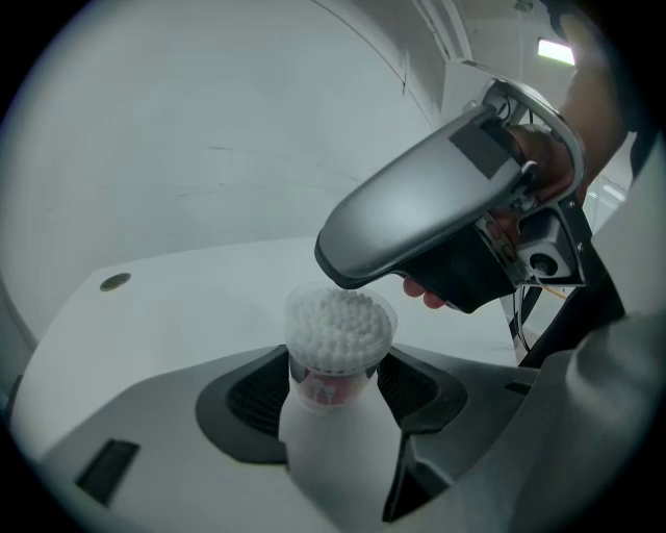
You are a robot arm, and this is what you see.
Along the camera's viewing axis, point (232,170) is 18 in out.
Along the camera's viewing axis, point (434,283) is 3 in out.
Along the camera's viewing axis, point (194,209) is 17 in out.
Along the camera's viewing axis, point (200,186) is 16 in out.
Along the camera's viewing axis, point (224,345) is 5 in out.
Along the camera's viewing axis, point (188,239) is 18 in out.
